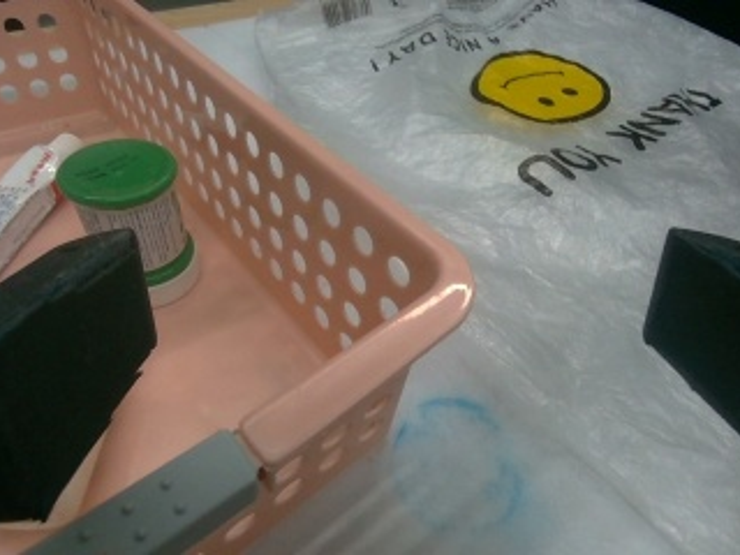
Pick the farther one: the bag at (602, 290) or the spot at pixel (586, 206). the spot at pixel (586, 206)
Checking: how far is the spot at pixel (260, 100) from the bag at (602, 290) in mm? about 174 mm
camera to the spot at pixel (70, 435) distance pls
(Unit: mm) about 66 mm
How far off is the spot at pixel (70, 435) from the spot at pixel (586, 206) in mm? about 271 mm
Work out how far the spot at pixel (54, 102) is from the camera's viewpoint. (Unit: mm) about 283 mm
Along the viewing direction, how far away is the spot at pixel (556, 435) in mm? about 183 mm
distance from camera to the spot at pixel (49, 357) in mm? about 62 mm
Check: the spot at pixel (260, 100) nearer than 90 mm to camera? nope
